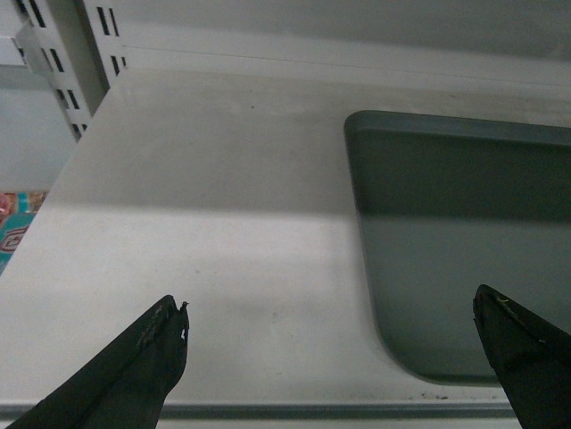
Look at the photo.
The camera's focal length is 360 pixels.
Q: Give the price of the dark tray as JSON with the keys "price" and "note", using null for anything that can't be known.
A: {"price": null, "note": "The photo doesn't show what the tray costs, so I can't tell."}
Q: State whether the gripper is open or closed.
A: It is open.
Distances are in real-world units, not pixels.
Q: distance between pixel [304, 324] and pixel [171, 303]?
A: Going straight from pixel [304, 324] to pixel [171, 303] covers 138 mm.
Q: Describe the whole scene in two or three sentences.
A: A white shelf fills most of the view, with a dark grey-green, round-cornered tray on its right side. Slotted white uprights stand at the upper left, and part of a colourful package shows at the left edge. Two black gripper fingers reach in from the bottom corners, and a shadow covers the back of the shelf.
Q: Judging from the image, how far is the shelf @ [196, 206] from pixel [95, 249]?
A: Straight-line distance, the shelf @ [196, 206] to pixel [95, 249]: 75 mm.
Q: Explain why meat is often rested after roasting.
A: Resting lets the juices settle back through the meat, so less runs out when it is carved.
Q: How far back from the lens is pixel [319, 72]?
A: Pixel [319, 72] lies at roughly 408 mm from the camera.
Q: the depth at the shelf @ [196, 206]?
A: From where the picture was taken, the shelf @ [196, 206] is about 276 mm away.
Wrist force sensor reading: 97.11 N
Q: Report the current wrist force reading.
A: 97.11 N
